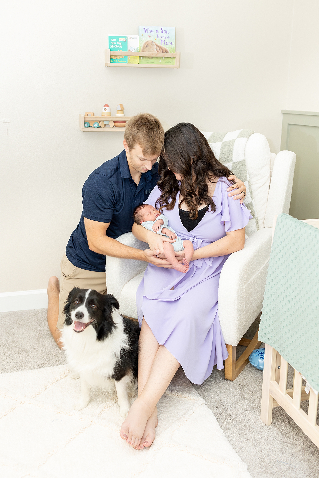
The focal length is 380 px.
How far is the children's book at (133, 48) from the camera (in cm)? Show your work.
Endpoints: (133, 35), (133, 63)
Actual span ≈ 16.6 cm
Span in pixels = 63 - 35 = 28 px
Depth = focal length · actual span / span in pixels = 380 · 16.6 / 28 = 225.3 cm
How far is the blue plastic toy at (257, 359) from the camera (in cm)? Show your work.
Endpoints: (262, 347), (262, 370)
Actual span ≈ 11.1 cm
Span in pixels = 370 - 347 = 23 px
Depth = focal length · actual span / span in pixels = 380 · 11.1 / 23 = 183.4 cm
